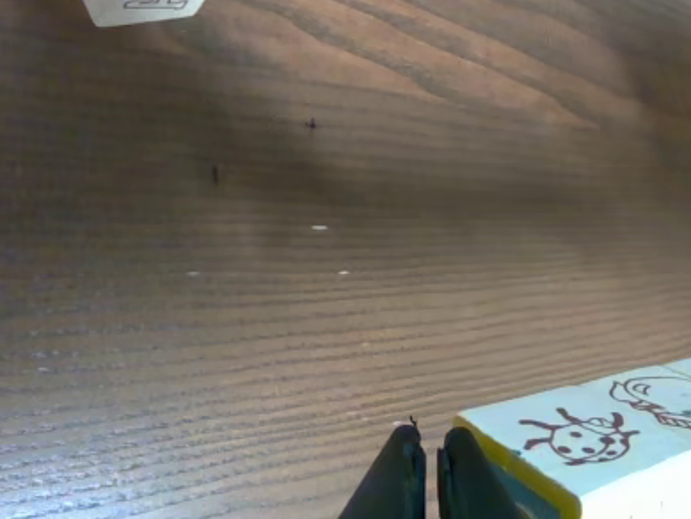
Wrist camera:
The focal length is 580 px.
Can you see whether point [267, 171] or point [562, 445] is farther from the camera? point [267, 171]
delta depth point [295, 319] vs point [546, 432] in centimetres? 10.4
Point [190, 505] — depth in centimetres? 17.7
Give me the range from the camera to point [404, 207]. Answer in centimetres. 22.1
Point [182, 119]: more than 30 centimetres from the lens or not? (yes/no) No.
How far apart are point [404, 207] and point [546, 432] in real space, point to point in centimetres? 13.8
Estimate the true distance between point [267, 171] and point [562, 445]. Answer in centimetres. 13.5
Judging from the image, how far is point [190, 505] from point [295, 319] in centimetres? 6.3
